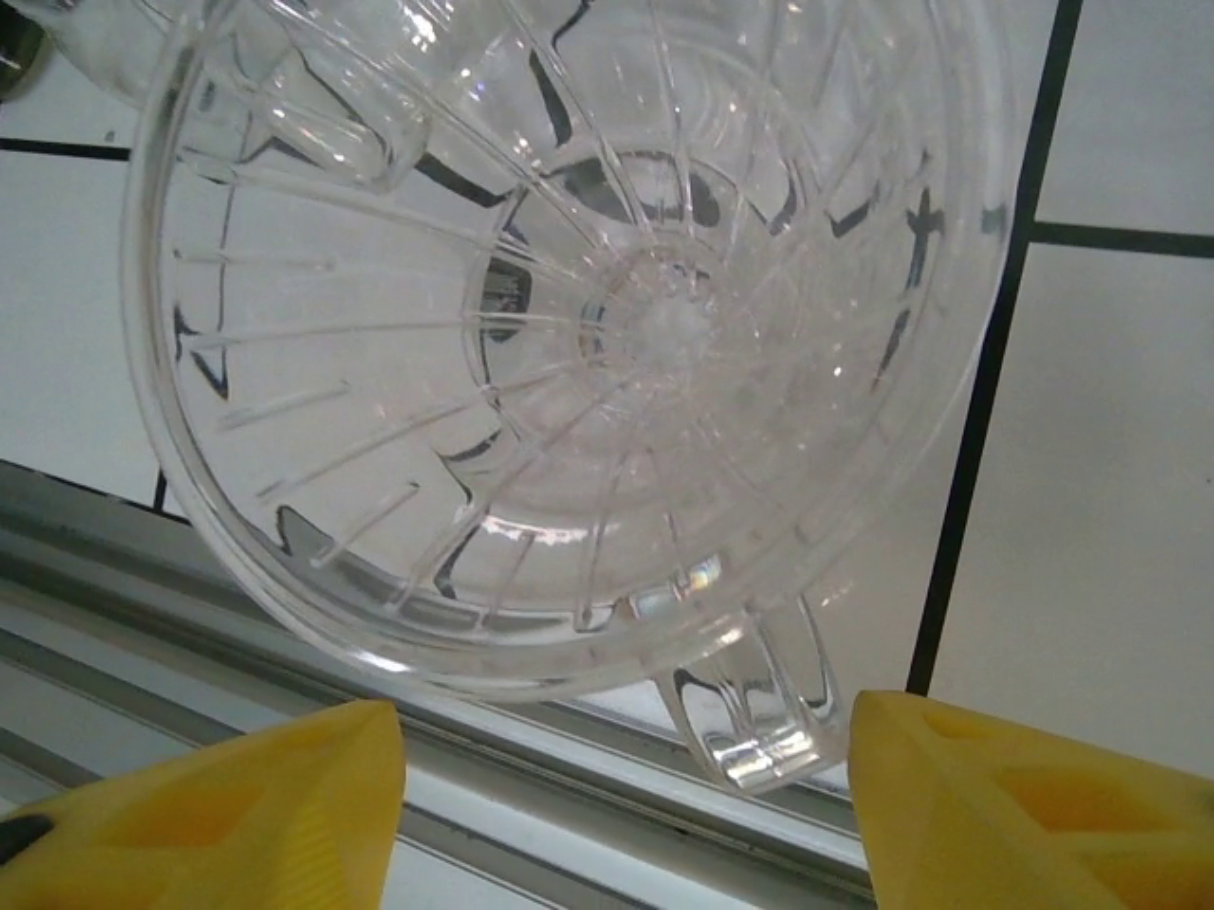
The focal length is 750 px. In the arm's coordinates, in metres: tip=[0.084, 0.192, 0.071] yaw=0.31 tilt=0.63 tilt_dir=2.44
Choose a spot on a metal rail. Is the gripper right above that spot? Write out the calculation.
Metal rail: pixel (473, 772)
Going straight down, the gripper lands at: (732, 650)
Offset right in the picture ≈ -0.058 m
Offset up in the picture ≈ -0.029 m
Picture right, in the arm's axes = (cos(yaw), sin(yaw)) = (cos(0.31), sin(0.31)) = (0.952, 0.305)
Picture up, in the arm's axes = (-sin(yaw), cos(yaw)) = (-0.305, 0.952)
Move = offset right × picture right + offset up × picture up = -0.058 × (0.952, 0.305) + (-0.029) × (-0.305, 0.952) = (-0.046, -0.045) m
Target = tip + move = (0.084, 0.192) + (-0.046, -0.045) = (0.038, 0.147) m
Length of the move = √((-0.046)² + (-0.045)²) = 0.064 m
Lined up (within 0.02 m)? 0.064 ≥ 0.02, so no
